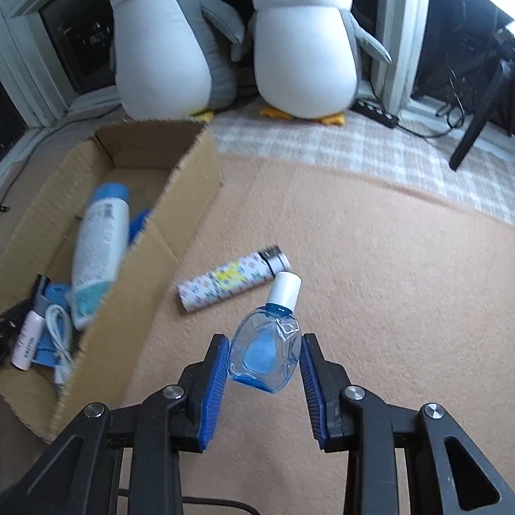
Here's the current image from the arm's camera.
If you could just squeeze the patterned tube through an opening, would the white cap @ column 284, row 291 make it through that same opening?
yes
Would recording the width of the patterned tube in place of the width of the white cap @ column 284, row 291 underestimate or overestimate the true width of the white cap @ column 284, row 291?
overestimate
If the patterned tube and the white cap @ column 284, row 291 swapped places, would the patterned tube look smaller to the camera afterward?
no
